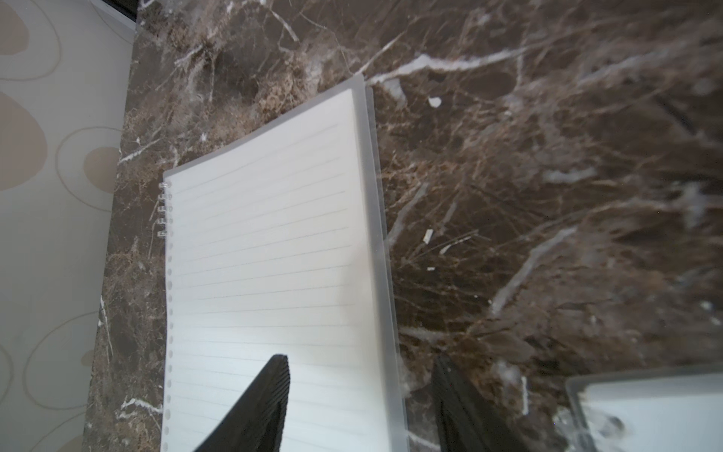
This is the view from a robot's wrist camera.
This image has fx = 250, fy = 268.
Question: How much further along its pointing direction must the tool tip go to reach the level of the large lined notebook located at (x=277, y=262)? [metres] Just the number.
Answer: 0.067

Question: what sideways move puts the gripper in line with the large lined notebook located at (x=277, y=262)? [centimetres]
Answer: left 5.0

